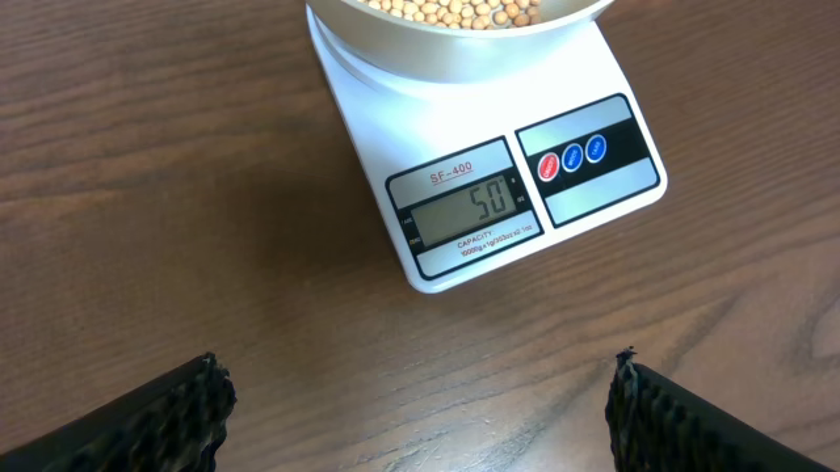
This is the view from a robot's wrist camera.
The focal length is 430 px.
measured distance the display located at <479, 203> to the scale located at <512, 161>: 1 in
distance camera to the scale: 9 in
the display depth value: 9 in
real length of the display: 2 in
